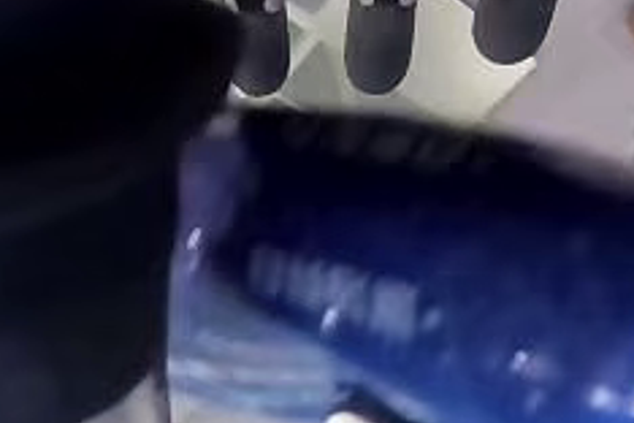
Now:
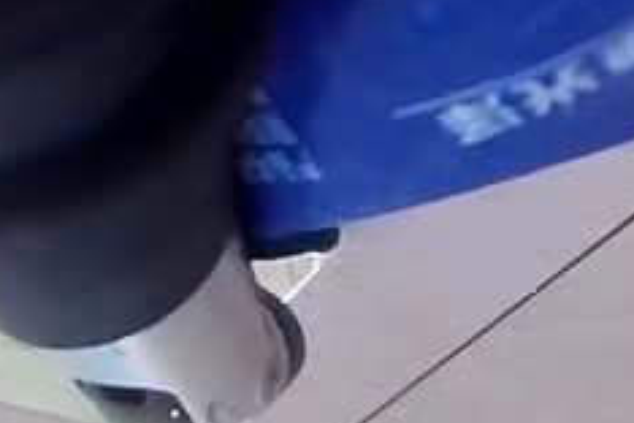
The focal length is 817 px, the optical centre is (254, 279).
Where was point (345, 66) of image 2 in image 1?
moved
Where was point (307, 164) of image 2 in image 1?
moved
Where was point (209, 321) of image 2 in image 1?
moved
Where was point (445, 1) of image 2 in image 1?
moved
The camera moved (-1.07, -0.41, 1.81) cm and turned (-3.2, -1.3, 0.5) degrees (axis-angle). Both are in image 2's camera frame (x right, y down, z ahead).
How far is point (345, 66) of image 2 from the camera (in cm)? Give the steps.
Same point in image 1: it moved, so can't triangulate
Depth by eye ≈ 9.7 cm
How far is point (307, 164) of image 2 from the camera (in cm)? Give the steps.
Same point in image 1: it moved, so can't triangulate
Depth by eye ≈ 12.9 cm
